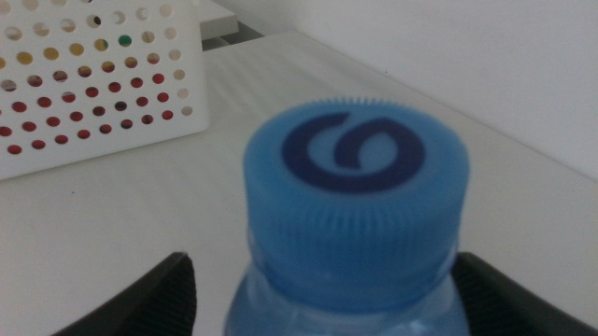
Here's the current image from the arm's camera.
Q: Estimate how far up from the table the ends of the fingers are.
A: 9.5cm.
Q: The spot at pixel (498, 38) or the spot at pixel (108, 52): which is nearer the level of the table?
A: The spot at pixel (498, 38).
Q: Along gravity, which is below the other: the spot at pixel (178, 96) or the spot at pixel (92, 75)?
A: The spot at pixel (178, 96).
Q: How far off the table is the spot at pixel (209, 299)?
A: 0.0cm.
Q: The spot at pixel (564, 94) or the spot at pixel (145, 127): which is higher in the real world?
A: The spot at pixel (564, 94).
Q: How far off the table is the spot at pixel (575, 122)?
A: 2.4cm.
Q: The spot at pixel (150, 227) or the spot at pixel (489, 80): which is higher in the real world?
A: The spot at pixel (489, 80).
